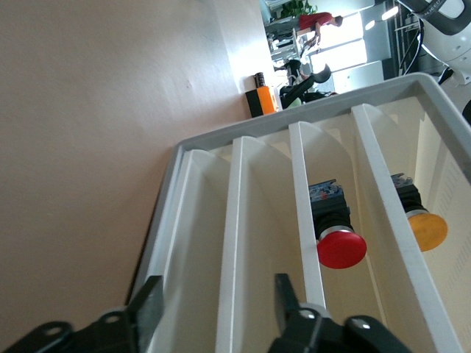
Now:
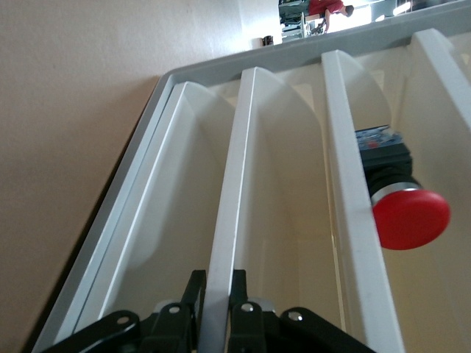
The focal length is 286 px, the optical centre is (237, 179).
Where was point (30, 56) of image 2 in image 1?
[94, 166]
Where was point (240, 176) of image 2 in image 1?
[234, 225]
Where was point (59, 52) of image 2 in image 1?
[109, 156]
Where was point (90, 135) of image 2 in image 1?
[130, 206]
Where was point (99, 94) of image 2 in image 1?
[133, 175]
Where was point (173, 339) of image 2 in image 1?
on the gripper
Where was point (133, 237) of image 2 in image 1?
[165, 273]
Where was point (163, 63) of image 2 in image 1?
[172, 134]
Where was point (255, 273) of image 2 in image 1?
[251, 292]
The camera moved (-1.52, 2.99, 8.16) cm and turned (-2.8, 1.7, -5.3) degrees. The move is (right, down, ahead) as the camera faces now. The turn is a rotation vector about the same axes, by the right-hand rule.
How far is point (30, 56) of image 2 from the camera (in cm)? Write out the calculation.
Same point in image 1: (94, 166)
Lens distortion: small
Corrected for the turn = (94, 166) rotated by (2.8, -1.7, 5.3) degrees = (85, 138)
Parallax in y = 138 − 56 = 82 px
Pixels from centre = 138 − 179 = -41 px
Depth = (focal length × move down − pixels from centre × move ahead) / parallax = (286 × 2.99 − (-41) × 8.16) / 82 = (855.14 − (-334.56)) / 82 = 1189.7 / 82 = 14.5 cm
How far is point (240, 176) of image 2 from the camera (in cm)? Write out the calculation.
Same point in image 1: (234, 225)
Lens distortion: small
Corrected for the turn = (234, 225) rotated by (2.8, -1.7, 5.3) degrees = (222, 210)
Parallax in y = 210 − 176 = 34 px
Pixels from centre = 210 − 179 = 31 px
Depth = (focal length × move down − pixels from centre × move ahead) / parallax = (286 × 2.99 − 31 × 8.16) / 34 = (855.14 − 252.96) / 34 = 602.18 / 34 = 17.7 cm
